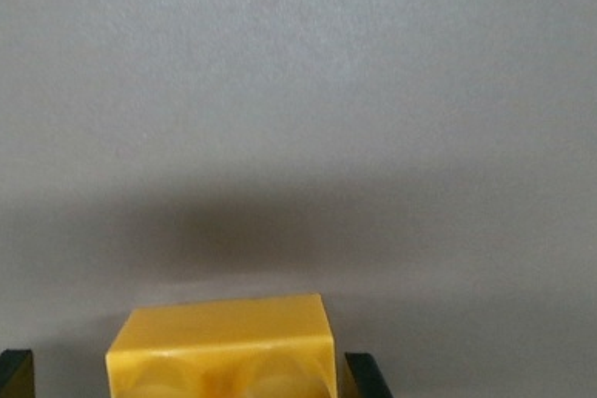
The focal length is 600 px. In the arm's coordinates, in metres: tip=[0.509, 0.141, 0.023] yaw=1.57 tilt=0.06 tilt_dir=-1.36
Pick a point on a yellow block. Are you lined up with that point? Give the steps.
Yellow block: at (216, 374)
Where the gripper would land: (189, 371)
Gap right in the image ≈ 0.008 m
Gap up in the image ≈ 0.003 m
Image right, in the arm's axes = (cos(yaw), sin(yaw)) = (cos(1.57), sin(1.57)) = (0.001, 1.000)
Image up, in the arm's axes = (-sin(yaw), cos(yaw)) = (-1.000, 0.001)
Move = gap right × image right + gap up × image up = 0.008 × (0.001, 1.000) + 0.003 × (-1.000, 0.001) = (-0.003, 0.008) m
Goal = tip + move = (0.509, 0.141) + (-0.003, 0.008) = (0.506, 0.149) m
Distance to move = √((-0.003)² + 0.008²) = 0.009 m
Lined up (within 0.02 m)? 0.009 < 0.02, so yes
